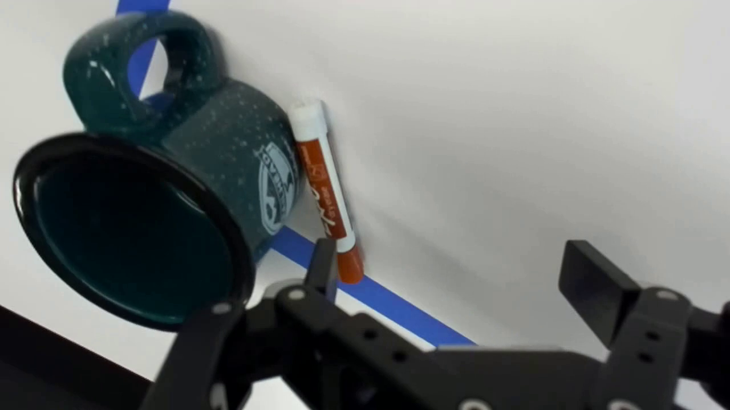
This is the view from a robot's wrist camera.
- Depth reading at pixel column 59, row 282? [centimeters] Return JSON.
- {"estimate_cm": 34.5}
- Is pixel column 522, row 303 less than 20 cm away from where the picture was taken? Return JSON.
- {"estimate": false}
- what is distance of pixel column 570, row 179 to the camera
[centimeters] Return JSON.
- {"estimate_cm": 22.2}
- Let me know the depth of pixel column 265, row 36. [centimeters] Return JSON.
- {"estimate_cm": 21.1}
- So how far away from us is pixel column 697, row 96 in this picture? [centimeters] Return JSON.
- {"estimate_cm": 19.0}
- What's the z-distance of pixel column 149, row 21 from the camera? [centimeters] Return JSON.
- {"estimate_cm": 16.9}
